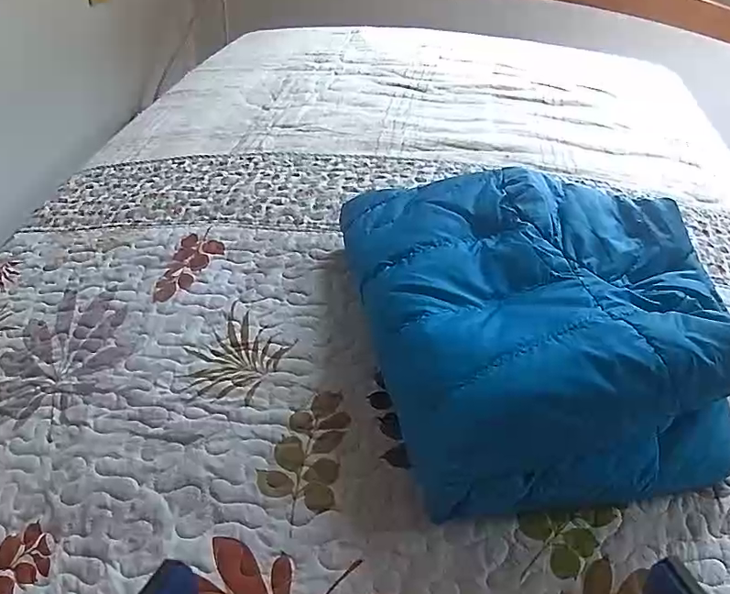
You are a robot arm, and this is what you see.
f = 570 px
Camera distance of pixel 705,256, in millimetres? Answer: 528 mm
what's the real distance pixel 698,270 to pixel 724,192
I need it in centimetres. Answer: 41.0 cm
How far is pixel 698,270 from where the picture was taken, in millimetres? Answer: 353 mm
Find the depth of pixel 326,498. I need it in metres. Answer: 0.344 m
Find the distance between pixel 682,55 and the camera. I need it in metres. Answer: 1.619 m
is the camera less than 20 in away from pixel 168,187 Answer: no
